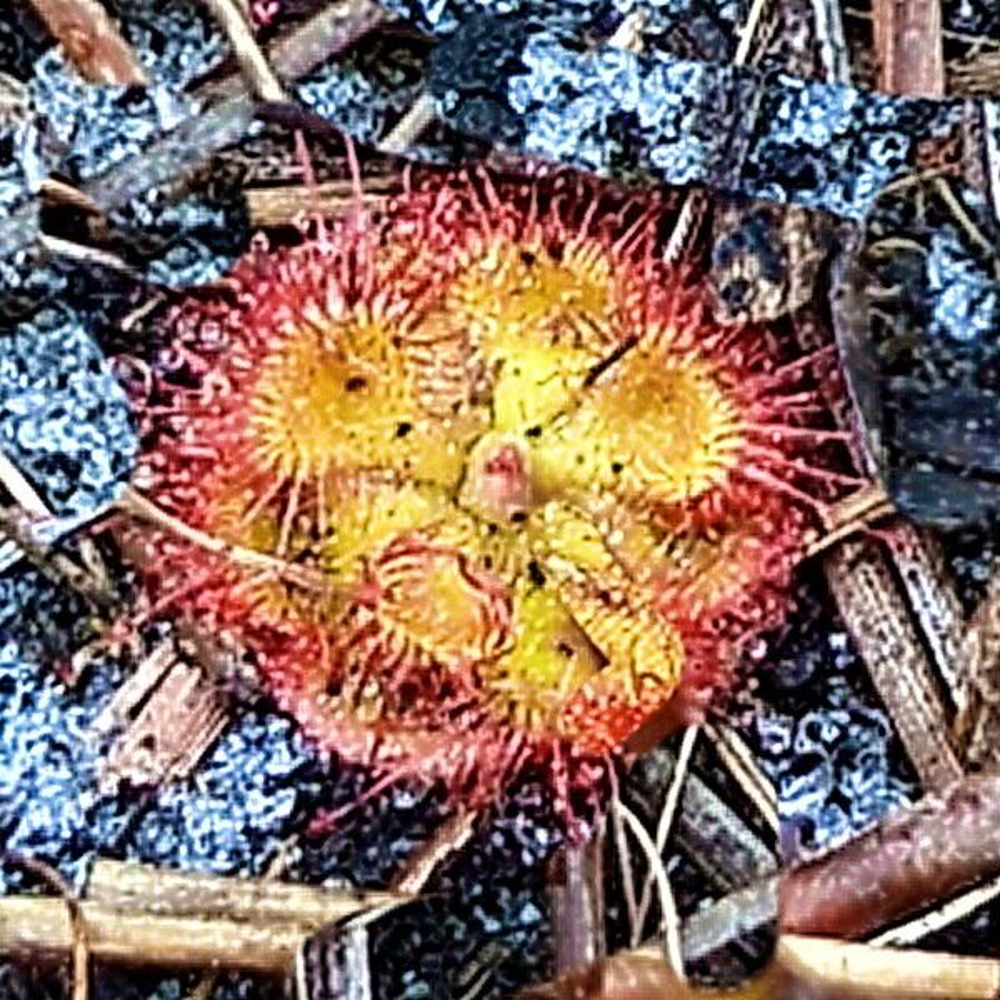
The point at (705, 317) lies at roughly 9 inches from the camera.
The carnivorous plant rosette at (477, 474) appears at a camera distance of 9 inches.
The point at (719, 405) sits 9 inches from the camera.
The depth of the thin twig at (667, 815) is 9 inches.
